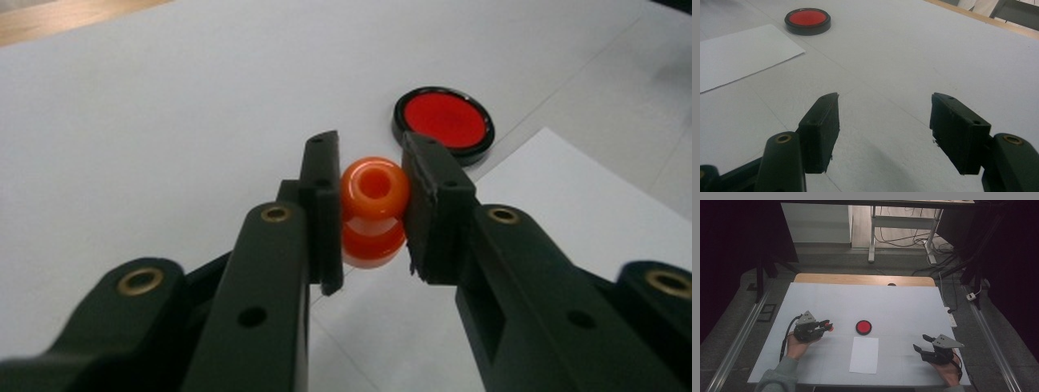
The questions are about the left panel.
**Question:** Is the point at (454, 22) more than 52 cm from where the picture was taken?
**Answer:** No.

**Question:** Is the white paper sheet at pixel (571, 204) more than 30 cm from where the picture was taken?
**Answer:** No.

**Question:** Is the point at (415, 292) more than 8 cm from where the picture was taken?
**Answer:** Yes.

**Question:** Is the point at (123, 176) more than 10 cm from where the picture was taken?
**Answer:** Yes.

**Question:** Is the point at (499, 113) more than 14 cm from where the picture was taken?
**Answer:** Yes.

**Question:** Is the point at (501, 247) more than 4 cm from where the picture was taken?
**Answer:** Yes.

